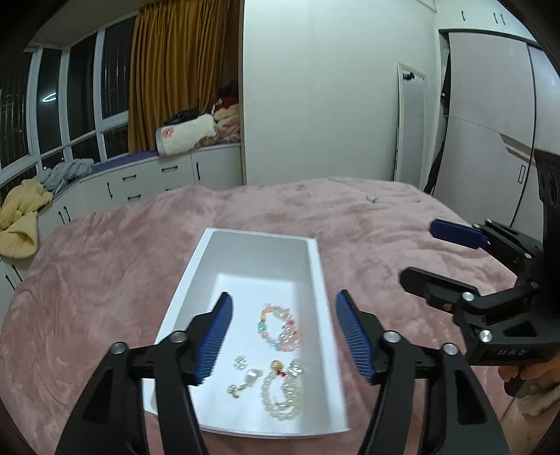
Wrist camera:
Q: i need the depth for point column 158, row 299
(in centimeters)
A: The depth is 30.1 centimeters.
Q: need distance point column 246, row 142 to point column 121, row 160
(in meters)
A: Roughly 1.251 meters in a straight line.
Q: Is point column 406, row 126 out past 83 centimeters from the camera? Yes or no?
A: Yes
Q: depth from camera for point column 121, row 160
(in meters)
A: 1.413 meters, roughly.
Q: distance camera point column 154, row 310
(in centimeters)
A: 28.5 centimeters, roughly.
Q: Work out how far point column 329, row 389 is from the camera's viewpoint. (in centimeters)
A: That's 15.9 centimeters.
